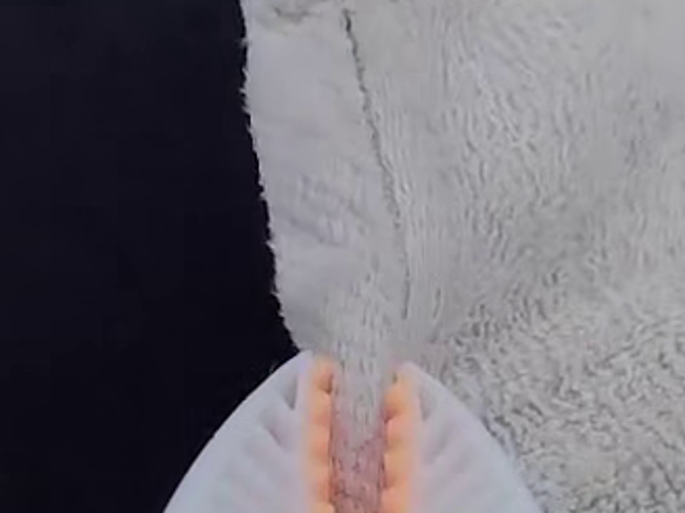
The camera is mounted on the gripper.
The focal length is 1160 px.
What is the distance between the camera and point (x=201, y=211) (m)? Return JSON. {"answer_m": 0.189}
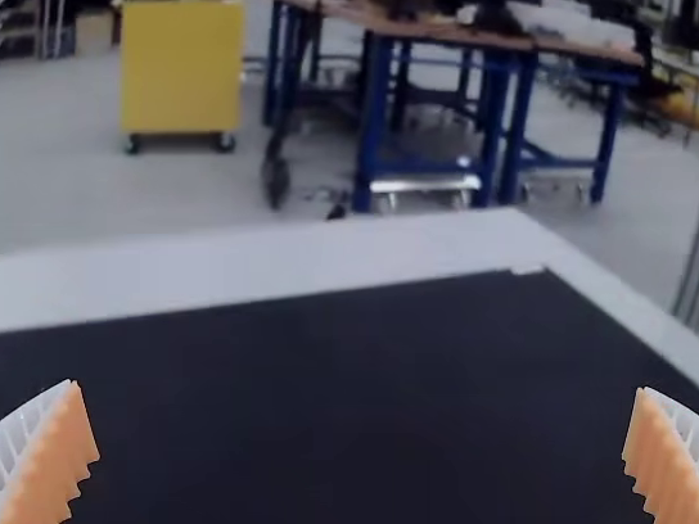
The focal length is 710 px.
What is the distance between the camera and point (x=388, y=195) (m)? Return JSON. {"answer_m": 3.583}
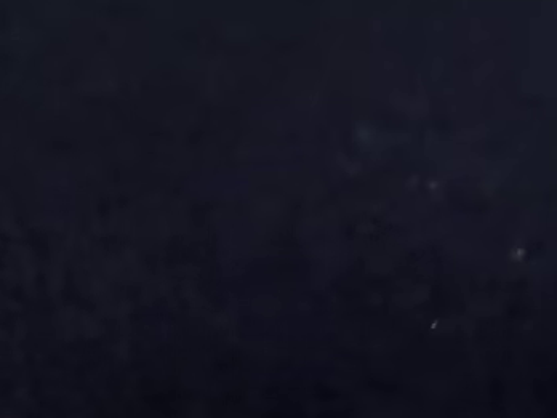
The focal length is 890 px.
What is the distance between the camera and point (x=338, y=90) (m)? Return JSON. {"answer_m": 0.281}
